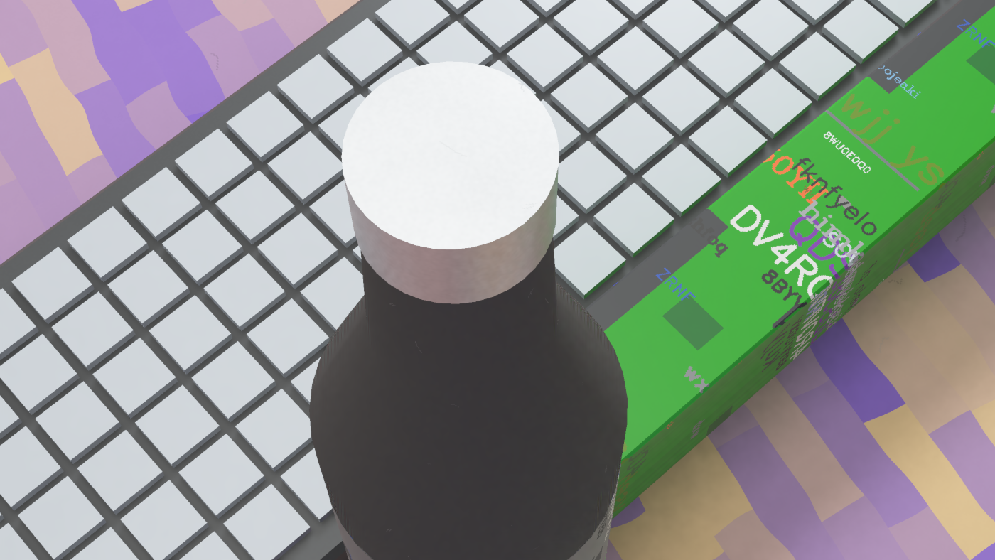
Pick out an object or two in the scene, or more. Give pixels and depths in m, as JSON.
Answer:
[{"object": "bottle", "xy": [464, 338], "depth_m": 0.247}]

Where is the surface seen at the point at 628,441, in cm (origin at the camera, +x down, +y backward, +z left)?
(4.0, -40.6, -3.2)

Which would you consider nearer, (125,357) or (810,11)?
(125,357)

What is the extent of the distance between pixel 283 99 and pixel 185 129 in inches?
1.18

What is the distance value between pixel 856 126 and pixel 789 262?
0.046m

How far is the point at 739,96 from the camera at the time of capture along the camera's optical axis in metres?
0.483

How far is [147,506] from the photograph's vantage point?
16.90 inches

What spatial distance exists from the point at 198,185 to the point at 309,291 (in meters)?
0.048

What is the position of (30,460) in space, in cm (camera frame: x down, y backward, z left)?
(4.8, -43.5, 12.3)

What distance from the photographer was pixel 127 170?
1.619ft

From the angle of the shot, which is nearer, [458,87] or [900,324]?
[458,87]

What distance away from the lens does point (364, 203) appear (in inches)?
8.82

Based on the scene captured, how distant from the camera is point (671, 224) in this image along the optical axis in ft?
1.534

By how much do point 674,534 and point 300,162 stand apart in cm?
14.9

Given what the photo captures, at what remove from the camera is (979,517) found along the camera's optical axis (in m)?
0.443

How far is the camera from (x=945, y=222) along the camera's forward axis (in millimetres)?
476

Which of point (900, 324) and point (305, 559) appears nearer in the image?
point (305, 559)

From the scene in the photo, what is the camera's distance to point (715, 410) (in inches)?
17.20
